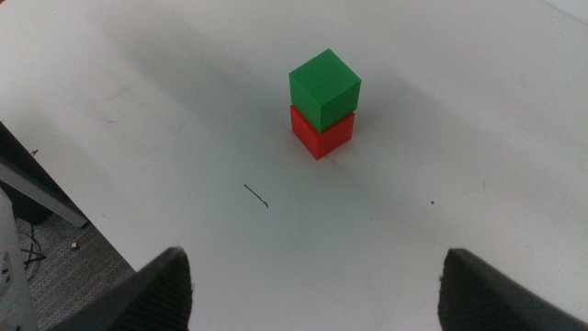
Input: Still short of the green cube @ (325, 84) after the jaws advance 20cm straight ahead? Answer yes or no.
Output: yes
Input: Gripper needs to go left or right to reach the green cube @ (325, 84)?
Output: From what I can see, right.
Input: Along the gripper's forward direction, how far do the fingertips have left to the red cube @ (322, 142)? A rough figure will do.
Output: Something like 32cm.
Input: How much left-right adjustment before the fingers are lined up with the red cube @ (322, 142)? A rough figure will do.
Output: 2cm to the right, approximately.
